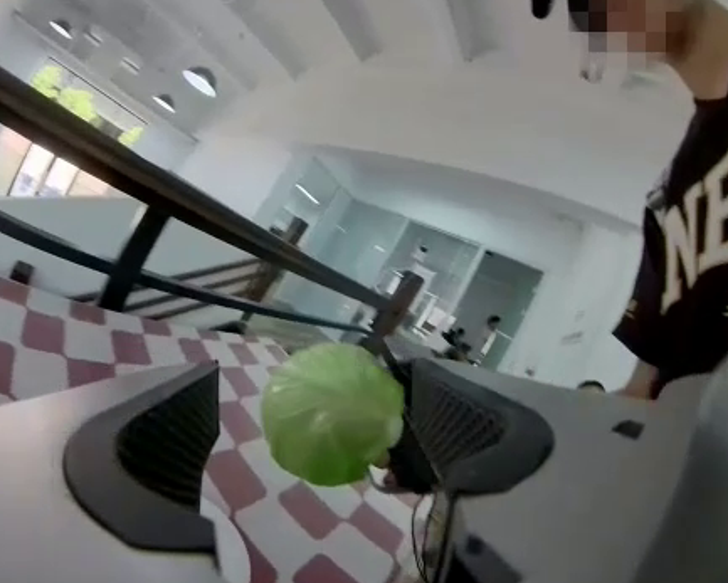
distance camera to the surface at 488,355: 11.2 feet.
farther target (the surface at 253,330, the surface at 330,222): The surface at 330,222.
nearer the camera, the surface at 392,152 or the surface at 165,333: The surface at 165,333.
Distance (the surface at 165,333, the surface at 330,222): 13.8 feet.
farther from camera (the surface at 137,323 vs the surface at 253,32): The surface at 253,32.
